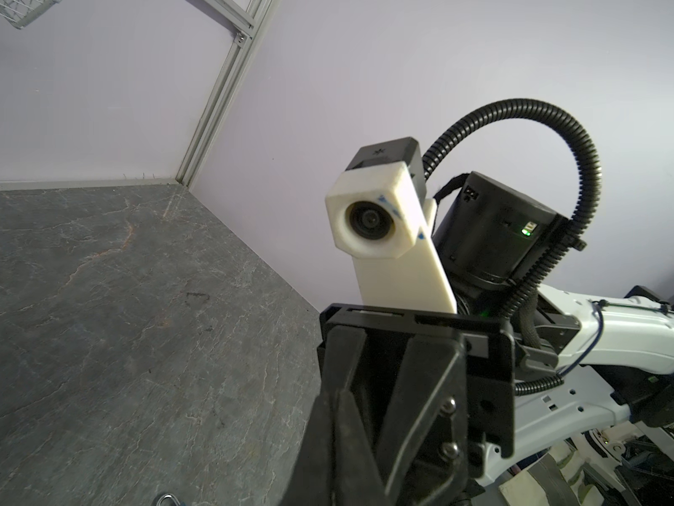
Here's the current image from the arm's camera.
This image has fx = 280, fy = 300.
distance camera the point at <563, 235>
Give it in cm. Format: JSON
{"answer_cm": 17.6}
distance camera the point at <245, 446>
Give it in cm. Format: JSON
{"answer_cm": 37.0}
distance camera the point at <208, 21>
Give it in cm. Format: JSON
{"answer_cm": 55.9}
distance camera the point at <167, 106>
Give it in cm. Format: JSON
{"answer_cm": 60.2}
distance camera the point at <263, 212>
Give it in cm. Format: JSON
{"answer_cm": 73.0}
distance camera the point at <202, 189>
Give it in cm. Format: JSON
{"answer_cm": 75.8}
